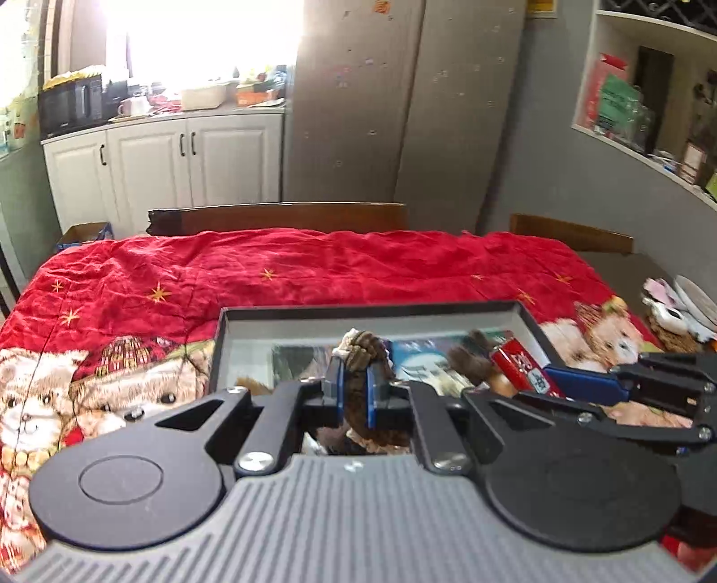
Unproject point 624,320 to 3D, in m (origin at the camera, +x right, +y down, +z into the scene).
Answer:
(0.422, 0.055, 0.395)

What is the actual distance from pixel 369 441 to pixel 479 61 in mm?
1417

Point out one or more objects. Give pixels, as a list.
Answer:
- brown braided ring [364, 354]

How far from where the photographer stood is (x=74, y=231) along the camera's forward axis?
1.342m

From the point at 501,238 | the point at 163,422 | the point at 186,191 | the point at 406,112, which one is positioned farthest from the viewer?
the point at 186,191

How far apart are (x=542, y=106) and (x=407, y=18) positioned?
25.59 inches

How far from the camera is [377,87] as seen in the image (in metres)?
1.062

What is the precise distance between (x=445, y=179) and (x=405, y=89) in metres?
0.431

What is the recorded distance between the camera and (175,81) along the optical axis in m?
1.380

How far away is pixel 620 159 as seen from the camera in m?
0.785

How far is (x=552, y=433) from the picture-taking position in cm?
6.5

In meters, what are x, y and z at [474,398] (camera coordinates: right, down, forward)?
(0.035, 0.033, 0.091)

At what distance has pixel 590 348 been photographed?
349 mm

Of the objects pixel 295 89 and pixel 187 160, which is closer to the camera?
pixel 295 89

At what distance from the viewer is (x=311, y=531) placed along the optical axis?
0.042 m

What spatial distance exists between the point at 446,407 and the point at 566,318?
401 mm

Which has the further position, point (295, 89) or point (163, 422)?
point (295, 89)

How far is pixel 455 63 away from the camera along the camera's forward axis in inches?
41.09
